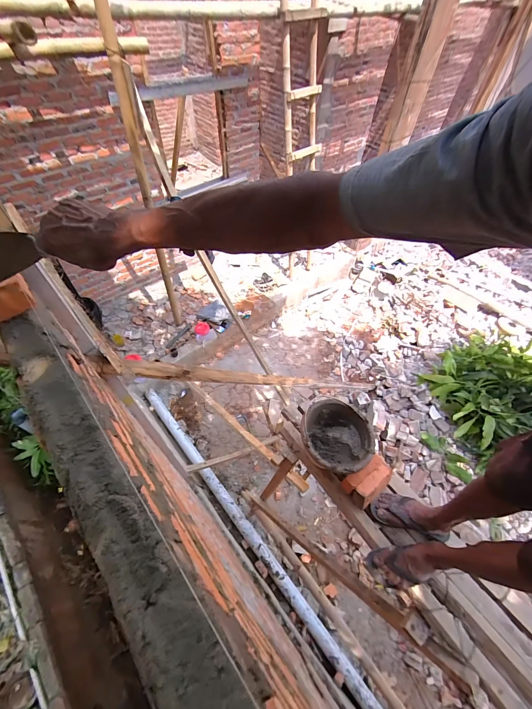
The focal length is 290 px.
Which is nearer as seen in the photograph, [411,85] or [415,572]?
[415,572]

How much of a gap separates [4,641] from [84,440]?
2.423 m

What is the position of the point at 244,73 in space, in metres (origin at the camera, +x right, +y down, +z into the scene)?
(-0.160, -2.050, 2.119)

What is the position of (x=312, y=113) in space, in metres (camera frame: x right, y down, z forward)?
(0.338, -1.743, 2.107)

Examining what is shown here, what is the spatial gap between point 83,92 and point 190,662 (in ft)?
8.620

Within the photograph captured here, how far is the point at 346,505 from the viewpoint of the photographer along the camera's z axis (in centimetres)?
99.2

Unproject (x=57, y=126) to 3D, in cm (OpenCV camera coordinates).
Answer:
(-131.0, -143.2, 182.5)

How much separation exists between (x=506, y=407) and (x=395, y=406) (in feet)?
2.490

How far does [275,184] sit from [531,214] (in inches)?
8.38

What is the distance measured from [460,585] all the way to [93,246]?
1.266 m

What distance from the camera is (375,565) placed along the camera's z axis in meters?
0.887

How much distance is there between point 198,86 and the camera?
6.682 feet

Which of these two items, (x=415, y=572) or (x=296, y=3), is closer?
(x=415, y=572)

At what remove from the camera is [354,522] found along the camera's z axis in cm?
98.3

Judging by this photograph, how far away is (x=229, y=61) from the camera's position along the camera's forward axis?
80.26 inches

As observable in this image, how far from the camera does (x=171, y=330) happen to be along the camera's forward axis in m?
2.827

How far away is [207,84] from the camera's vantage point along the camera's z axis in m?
2.059

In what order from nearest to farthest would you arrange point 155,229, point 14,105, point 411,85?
point 155,229 → point 14,105 → point 411,85

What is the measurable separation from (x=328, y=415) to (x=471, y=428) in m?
1.706

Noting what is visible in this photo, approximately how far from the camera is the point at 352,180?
0.258 metres

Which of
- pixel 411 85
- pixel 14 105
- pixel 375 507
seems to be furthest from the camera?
pixel 411 85

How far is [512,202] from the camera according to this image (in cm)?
19.1

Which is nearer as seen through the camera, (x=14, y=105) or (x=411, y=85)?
(x=14, y=105)
